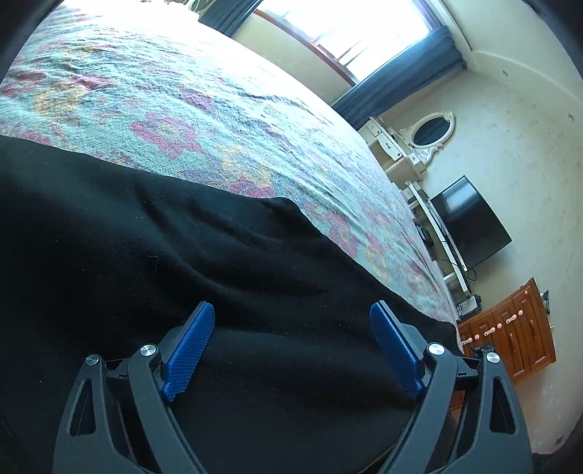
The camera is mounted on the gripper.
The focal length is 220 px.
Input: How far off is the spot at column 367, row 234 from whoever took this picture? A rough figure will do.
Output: ~395 mm
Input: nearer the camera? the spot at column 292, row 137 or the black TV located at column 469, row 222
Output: the spot at column 292, row 137
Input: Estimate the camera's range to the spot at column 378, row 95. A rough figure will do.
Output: ~2477 mm
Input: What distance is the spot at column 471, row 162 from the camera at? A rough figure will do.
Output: ~1792 mm
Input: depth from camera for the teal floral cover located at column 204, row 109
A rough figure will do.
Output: ~242 mm
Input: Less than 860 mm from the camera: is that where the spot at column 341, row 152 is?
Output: yes
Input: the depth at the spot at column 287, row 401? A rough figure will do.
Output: ~120 mm
